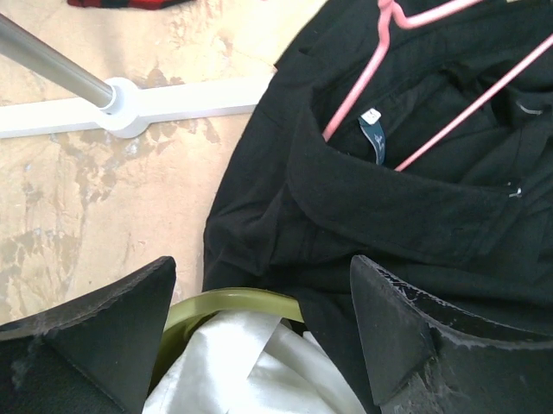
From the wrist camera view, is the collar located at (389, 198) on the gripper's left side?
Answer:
No
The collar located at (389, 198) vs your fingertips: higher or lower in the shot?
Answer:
Higher
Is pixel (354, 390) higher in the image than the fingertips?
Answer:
No
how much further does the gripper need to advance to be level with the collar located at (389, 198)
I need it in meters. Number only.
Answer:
0.030
